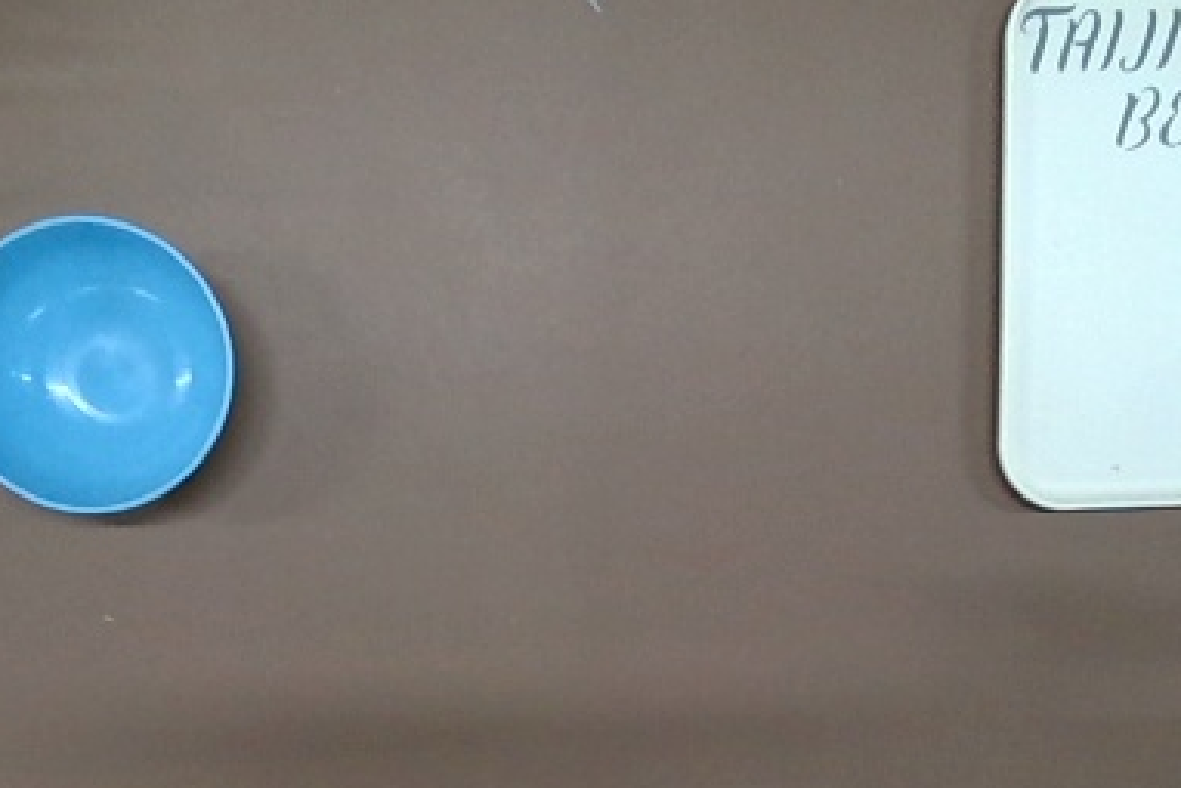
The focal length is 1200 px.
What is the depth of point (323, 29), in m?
0.58
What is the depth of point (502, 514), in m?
0.61
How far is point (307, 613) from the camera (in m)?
0.61
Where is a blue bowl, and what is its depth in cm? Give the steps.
Pixel: (88, 363)
Edges: (86, 217), (86, 511)
Apparent span = 511 - 217 = 294 px
True span ≈ 13.5 cm
Distance = focal length · true span / apparent span = 1200 · 13.5 / 294 = 55.1 cm
